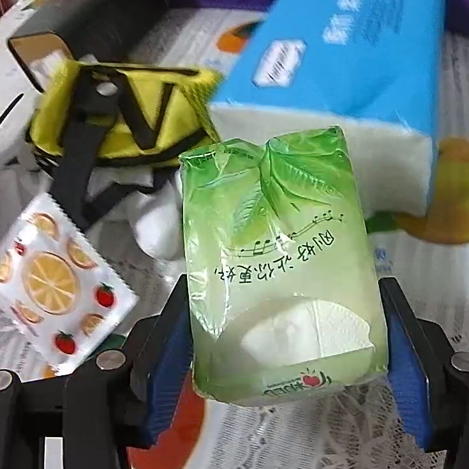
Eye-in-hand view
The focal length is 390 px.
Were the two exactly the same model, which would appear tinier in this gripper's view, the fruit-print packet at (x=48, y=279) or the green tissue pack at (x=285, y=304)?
the fruit-print packet
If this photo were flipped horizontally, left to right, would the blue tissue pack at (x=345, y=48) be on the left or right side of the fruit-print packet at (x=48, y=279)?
left
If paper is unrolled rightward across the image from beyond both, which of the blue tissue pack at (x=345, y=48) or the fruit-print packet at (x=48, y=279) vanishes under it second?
the blue tissue pack
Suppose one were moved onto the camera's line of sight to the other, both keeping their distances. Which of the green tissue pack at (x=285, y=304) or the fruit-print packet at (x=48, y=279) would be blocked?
the fruit-print packet
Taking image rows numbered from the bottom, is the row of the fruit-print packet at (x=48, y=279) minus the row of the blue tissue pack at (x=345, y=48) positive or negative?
negative
